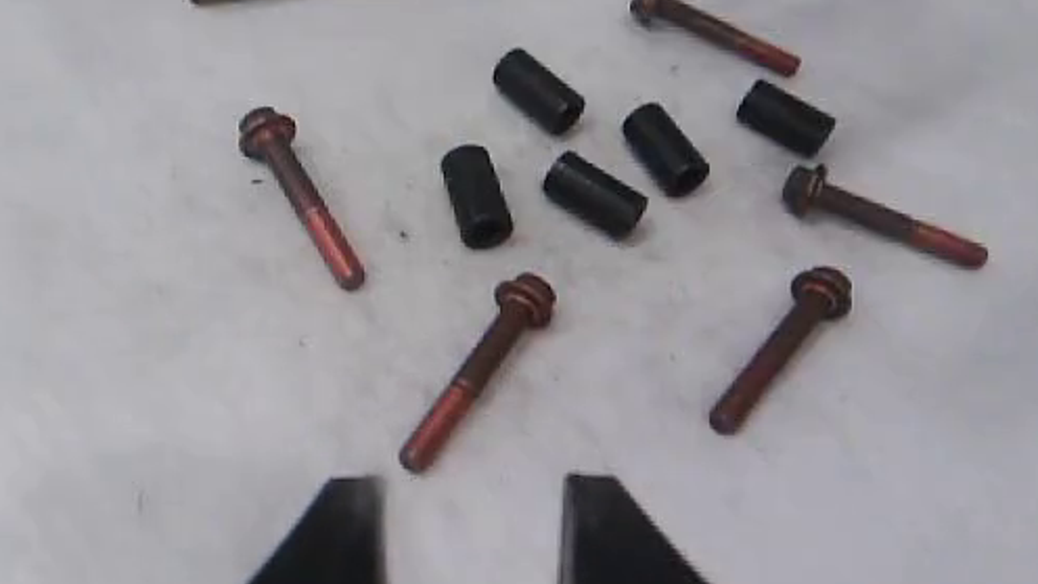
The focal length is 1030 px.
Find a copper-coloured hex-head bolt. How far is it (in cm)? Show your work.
Pixel: (808, 189)
Edges: (785, 183), (973, 241)
Size in pixels = √((973 - 785)² + (241 - 183)²) = 197 px
Actual size ≈ 6.7 cm
Depth = focal length · actual size / size in pixels = 1030 · 6.7 / 197 = 35.0 cm
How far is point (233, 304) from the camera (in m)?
0.307
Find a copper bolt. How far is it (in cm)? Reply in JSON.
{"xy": [524, 298], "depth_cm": 30.6}
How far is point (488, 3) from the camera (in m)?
0.412
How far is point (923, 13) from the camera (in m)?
0.444
